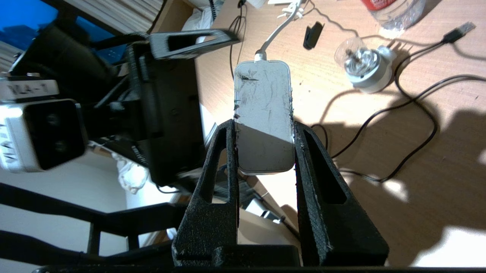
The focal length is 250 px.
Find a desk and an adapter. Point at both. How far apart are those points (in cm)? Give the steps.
Desk: pixel (417, 181), depth ≈ 30.0 cm
Adapter: pixel (264, 114), depth ≈ 11.3 cm
Gap in the image plane ≈ 21.7 cm
Depth gap = 30.0 − 11.3 = 18.7 cm
Straight-line distance = √(gap in the image plane² + depth gap²) = √(21.7² + 18.7²) = 28.6 cm
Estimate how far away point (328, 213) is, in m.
0.073
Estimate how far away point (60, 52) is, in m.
0.200
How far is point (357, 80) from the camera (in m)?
0.376
